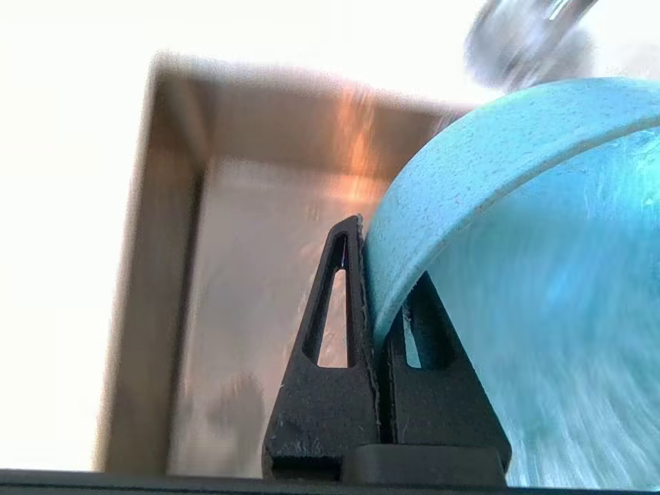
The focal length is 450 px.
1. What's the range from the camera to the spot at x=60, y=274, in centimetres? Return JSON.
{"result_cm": 27.0}
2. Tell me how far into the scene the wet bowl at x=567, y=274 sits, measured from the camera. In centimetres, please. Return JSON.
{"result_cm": 15.6}
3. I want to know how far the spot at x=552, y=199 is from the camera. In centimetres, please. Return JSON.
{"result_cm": 14.6}
